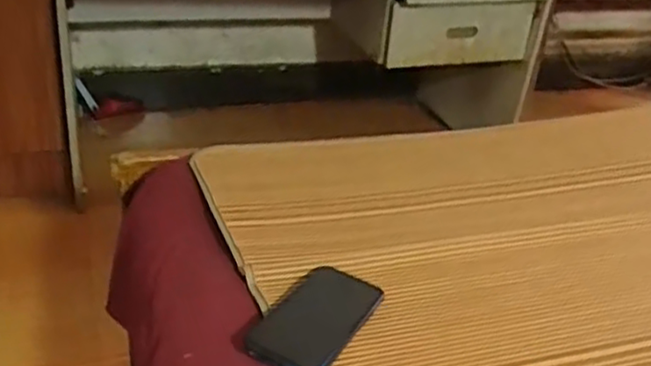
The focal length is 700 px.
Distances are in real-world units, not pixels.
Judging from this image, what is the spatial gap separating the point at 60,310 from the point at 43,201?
0.409 meters

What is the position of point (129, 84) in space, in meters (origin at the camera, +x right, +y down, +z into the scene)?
(-0.640, -0.320, 2.271)

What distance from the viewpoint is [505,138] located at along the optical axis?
1.126m

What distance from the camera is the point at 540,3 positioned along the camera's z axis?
1.559 m

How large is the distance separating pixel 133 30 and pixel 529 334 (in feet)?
5.476

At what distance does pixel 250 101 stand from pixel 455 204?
1558 millimetres

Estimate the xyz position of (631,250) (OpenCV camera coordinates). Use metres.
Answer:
(0.368, 0.082, 0.851)

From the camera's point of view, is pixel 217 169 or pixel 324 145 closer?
pixel 217 169

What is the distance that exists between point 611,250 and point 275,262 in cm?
40.7

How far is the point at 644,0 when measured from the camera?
6.957 ft

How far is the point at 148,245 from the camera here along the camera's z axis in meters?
0.901

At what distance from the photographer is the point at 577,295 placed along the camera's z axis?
0.751 metres

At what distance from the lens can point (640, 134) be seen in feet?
3.728

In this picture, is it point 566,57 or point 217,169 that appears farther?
point 566,57

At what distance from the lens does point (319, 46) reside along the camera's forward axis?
81.23 inches

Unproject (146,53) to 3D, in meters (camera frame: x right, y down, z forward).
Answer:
(-0.567, -0.407, 2.204)

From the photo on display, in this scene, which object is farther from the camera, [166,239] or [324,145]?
[324,145]

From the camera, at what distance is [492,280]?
2.540 ft

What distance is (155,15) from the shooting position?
194.1cm

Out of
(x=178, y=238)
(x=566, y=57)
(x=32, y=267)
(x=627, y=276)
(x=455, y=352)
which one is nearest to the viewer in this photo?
(x=455, y=352)

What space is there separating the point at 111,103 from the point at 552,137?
1.545 meters

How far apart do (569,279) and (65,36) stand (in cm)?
171.0

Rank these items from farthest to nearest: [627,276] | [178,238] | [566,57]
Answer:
[566,57]
[178,238]
[627,276]
